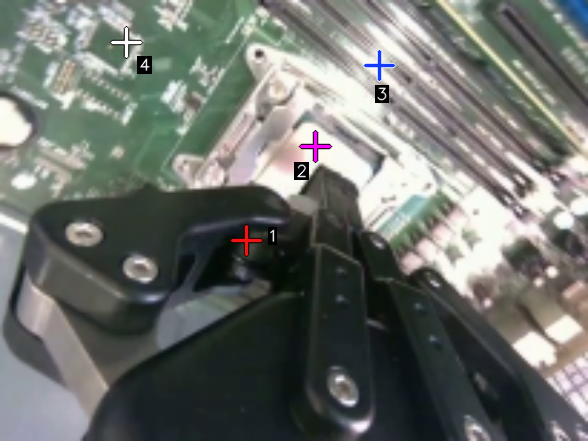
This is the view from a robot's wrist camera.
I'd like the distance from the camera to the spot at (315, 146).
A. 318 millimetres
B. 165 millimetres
B.
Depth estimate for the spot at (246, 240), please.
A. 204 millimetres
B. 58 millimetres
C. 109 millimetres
C.
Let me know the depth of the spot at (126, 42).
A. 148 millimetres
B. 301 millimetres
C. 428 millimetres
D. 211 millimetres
A.
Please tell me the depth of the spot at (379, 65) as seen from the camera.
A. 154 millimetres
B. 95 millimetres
A.
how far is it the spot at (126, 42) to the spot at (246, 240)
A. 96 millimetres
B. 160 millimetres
A.
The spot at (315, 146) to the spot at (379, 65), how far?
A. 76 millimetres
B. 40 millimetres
B.
